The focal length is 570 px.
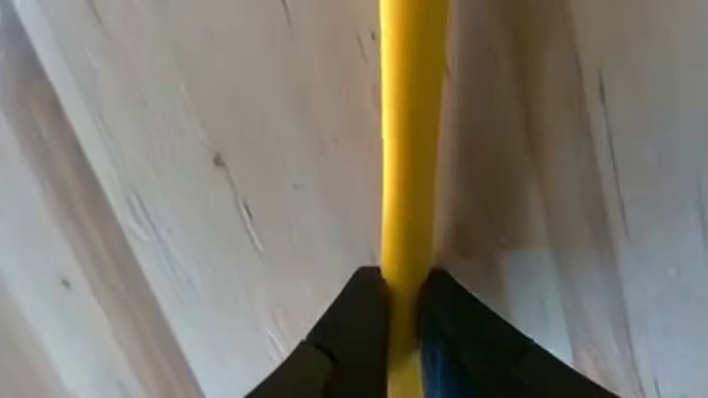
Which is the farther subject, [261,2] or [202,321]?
[202,321]

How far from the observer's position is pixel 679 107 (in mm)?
87

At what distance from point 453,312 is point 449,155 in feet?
0.093

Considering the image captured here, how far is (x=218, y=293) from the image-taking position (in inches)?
4.67

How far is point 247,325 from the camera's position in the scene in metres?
0.121

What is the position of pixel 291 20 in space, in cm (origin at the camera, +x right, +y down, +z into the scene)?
(-1.0, -2.9, 9.1)

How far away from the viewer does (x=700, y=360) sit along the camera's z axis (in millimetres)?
105

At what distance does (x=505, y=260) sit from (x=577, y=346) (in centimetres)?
2.3

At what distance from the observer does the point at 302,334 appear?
118mm

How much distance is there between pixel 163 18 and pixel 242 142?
0.025 metres

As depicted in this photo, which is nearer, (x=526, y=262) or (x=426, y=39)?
(x=426, y=39)

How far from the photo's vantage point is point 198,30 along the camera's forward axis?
9.5 cm

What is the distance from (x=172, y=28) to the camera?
0.313 ft

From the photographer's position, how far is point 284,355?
122 mm

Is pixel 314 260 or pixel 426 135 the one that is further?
pixel 314 260

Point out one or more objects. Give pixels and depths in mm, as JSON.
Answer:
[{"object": "yellow utensil", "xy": [410, 79], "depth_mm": 86}]

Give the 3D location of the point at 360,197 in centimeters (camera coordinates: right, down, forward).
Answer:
(0.1, 0.0, 10.3)
